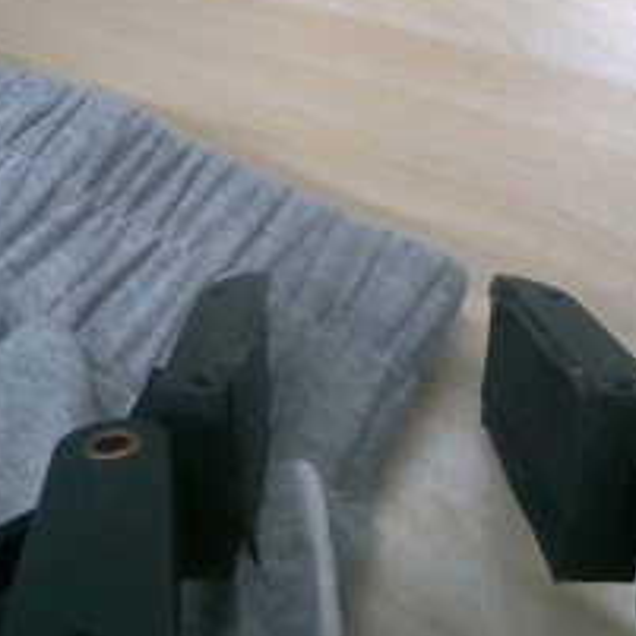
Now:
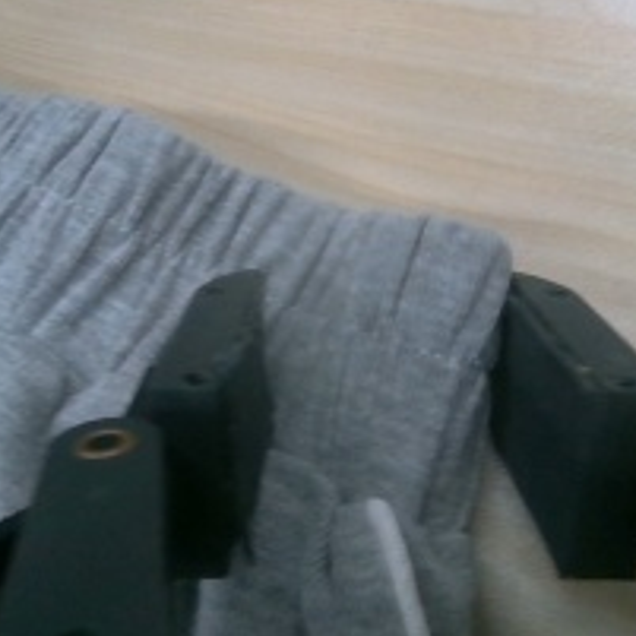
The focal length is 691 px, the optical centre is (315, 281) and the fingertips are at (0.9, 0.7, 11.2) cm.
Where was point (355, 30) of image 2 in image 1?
[313, 42]
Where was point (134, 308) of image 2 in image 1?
[75, 260]
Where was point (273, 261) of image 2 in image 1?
[212, 225]
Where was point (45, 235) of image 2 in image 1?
[5, 191]
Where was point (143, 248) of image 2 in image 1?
[94, 208]
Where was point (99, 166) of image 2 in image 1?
[63, 132]
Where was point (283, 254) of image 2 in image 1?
[224, 221]
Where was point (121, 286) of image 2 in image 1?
[68, 241]
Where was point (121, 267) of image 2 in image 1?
[70, 223]
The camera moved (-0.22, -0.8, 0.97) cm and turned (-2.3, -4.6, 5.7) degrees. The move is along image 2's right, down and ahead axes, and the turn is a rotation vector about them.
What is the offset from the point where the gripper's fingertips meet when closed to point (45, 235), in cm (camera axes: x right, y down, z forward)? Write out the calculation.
Same point in image 1: (5, 191)
Lens distortion: small
With the camera's turn undone = (5, 191) rotated by (2.3, 4.6, -5.7) degrees = (60, 194)
Parallax in y = 194 − 235 = -41 px
Pixels from centre = 194 − 281 = -87 px
Depth = (focal length × move down − pixels from centre × move ahead) / parallax = (691 × (-0.8) − (-87) × 0.97) / (-41) = (-552.8 − (-84.39)) / (-41) = -468.41 / (-41) = 11.4 cm
Right of the camera = (x − centre x) × depth / focal length = (45 − 315) × 11.4 / 691 = -4.5 cm
Down from the camera = (y − centre y) × depth / focal length = (235 − 281) × 11.4 / 691 = -0.8 cm
From the fingertips = (right, down, depth) − fingertips = (-4.5, -0.8, 11.4) − (0.9, 0.7, 11.2) = (-5.4, -1.5, 0.2) cm
Between the fingers? no
